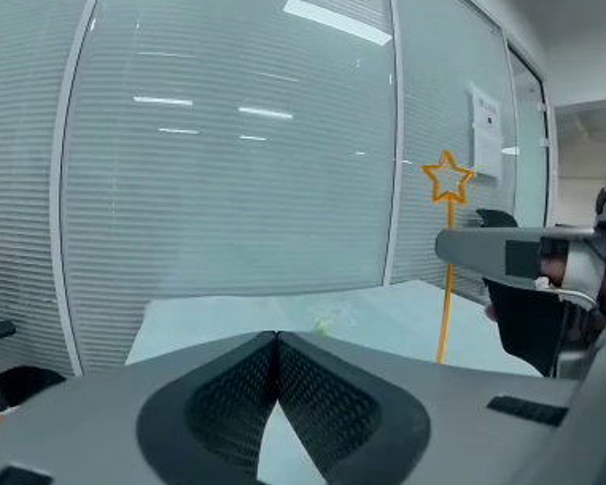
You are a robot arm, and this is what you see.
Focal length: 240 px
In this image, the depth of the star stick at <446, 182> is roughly 0.99 m.
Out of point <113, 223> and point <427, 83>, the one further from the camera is point <427, 83>.
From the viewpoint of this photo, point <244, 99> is 0.62 m away.
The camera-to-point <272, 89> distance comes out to 0.64 m.
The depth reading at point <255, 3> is 0.55 m.
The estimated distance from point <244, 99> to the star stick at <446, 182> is 0.92 m.
